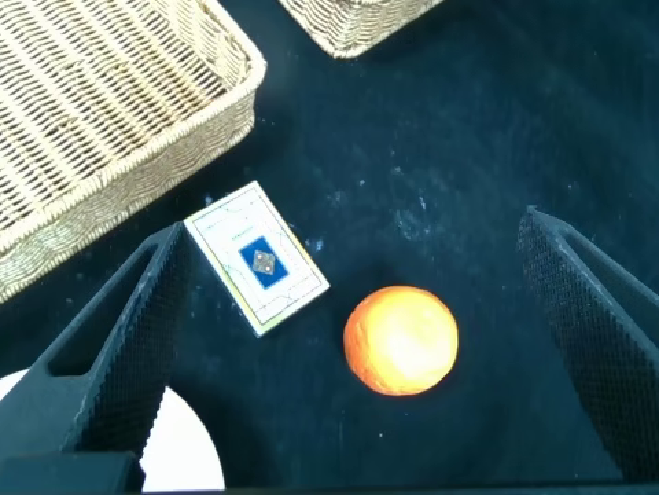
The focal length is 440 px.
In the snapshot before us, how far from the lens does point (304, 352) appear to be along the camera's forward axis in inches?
12.26

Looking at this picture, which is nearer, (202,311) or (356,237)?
(202,311)

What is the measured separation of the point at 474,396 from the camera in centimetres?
33.2

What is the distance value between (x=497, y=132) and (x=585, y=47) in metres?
0.179

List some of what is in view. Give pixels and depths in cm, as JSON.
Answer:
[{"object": "box", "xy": [254, 257], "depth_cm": 30.6}]

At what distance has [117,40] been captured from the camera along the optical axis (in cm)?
34.1

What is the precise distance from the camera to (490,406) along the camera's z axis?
33.2cm

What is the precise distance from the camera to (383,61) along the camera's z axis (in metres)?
0.408

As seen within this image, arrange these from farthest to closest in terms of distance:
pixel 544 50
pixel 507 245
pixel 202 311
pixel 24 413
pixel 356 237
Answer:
pixel 544 50
pixel 507 245
pixel 356 237
pixel 202 311
pixel 24 413

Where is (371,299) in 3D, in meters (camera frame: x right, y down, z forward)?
(0.026, 0.033, 0.282)

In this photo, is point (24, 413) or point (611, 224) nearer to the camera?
point (24, 413)

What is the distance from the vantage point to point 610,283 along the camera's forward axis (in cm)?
9.4

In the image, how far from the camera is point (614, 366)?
0.276ft

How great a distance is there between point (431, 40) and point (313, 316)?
0.969 ft

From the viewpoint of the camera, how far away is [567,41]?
48.1 centimetres

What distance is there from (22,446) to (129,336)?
0.025 m

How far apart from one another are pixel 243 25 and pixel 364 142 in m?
0.148

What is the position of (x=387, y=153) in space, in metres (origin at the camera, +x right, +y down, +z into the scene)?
(0.049, -0.080, 0.378)
